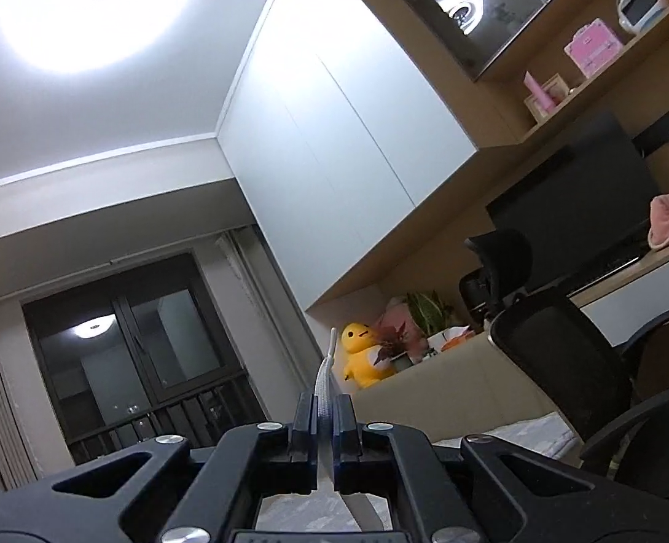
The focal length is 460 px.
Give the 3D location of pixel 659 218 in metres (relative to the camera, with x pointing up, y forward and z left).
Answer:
(0.187, 1.210, -1.049)

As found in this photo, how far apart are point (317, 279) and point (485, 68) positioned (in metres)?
1.39

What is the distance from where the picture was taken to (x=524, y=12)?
58.85 inches

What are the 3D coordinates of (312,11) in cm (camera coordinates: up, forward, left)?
(122.0, 190.4, 9.2)

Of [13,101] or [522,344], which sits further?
[13,101]

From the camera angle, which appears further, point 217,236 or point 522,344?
point 217,236

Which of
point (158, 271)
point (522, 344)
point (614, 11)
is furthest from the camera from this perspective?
point (158, 271)

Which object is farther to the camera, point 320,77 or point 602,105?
point 320,77

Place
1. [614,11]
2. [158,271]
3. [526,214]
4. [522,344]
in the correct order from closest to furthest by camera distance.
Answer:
[522,344]
[614,11]
[526,214]
[158,271]

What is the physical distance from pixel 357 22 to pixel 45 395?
2860 millimetres

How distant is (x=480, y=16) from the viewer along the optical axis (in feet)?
5.43

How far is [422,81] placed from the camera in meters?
1.60

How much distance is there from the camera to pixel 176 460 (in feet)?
0.25

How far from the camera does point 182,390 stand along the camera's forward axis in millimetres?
3039

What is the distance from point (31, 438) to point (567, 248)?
315.9 cm

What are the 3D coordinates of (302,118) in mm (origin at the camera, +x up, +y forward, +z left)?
(763, 2194, 155)

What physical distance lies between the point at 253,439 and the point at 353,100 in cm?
196.5

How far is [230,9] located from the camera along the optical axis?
81.31 inches

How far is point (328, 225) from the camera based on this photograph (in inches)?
90.08

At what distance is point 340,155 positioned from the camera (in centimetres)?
206.8

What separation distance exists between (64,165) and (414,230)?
2.14 meters

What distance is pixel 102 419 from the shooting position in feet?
8.91

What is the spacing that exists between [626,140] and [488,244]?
33.90 inches
